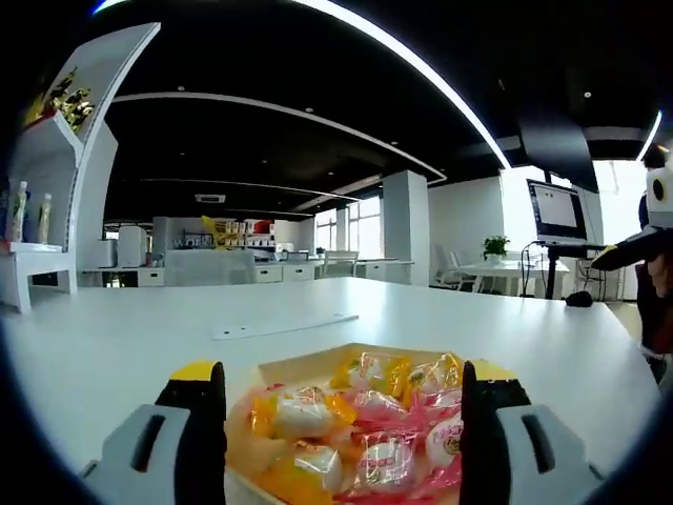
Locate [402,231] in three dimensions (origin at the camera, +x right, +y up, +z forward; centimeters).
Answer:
(112.3, 45.4, 410.9)

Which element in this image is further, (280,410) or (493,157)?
(493,157)

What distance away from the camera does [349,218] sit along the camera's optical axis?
5704 mm

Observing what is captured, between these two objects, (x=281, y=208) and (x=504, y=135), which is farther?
(x=281, y=208)

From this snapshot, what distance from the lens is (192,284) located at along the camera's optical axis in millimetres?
796

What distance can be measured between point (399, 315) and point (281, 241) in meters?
6.256

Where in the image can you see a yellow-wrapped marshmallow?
[298, 411]

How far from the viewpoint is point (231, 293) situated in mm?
693

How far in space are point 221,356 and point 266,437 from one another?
20.6 cm

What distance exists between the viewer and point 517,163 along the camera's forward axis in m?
3.077

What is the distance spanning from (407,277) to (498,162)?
3.075 m

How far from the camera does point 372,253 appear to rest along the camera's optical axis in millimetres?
5242

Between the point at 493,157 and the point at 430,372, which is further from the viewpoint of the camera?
the point at 493,157

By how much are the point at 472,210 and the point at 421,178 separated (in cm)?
132.4

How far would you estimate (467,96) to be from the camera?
1803mm

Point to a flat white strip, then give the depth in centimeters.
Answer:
(282,325), 39.1 centimeters

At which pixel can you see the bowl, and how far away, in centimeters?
[300,363], 19.4 centimeters

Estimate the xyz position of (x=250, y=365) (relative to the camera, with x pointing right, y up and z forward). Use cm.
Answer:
(-11.3, -13.4, 23.1)

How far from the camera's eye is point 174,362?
19.5cm

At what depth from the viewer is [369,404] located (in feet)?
0.407
